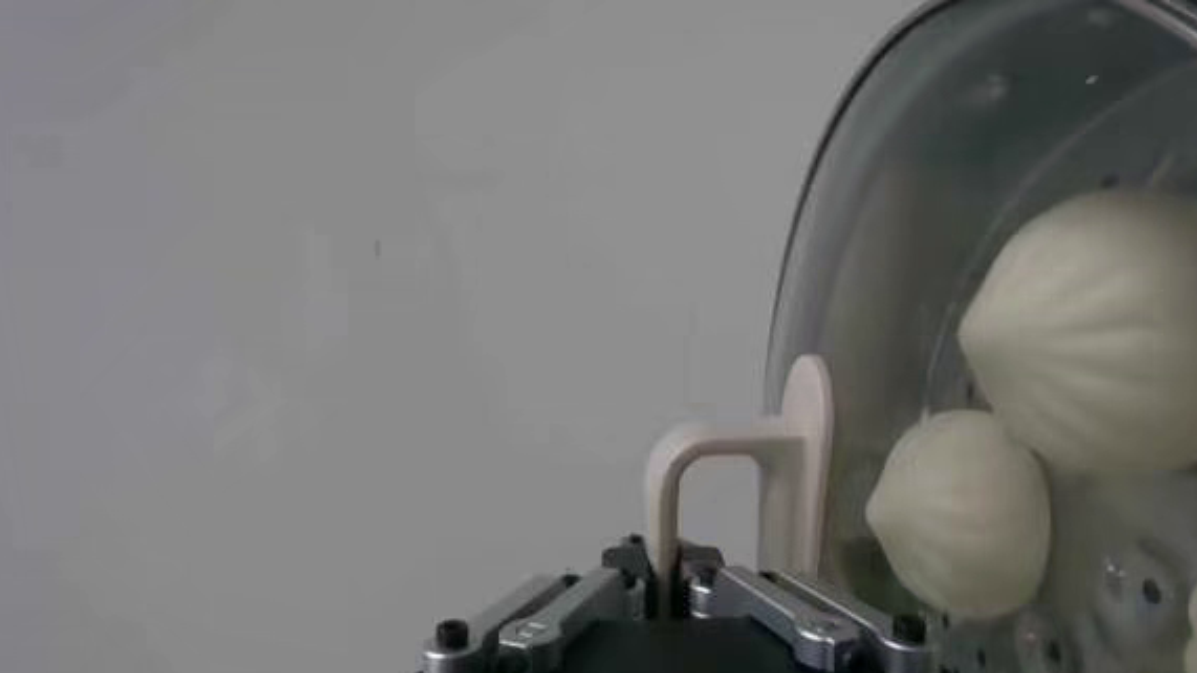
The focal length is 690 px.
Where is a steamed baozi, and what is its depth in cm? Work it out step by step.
Pixel: (1116, 326)
Edge pixels: (1116, 191), (1116, 470)
Apparent size = 470 - 191 = 279 px
Physical size: about 7.4 cm
Distance = focal length * physical size / apparent size = 690 * 7.4 / 279 = 18.3 cm
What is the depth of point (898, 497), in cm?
26.4
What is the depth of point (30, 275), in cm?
48.1
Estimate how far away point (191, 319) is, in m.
0.486
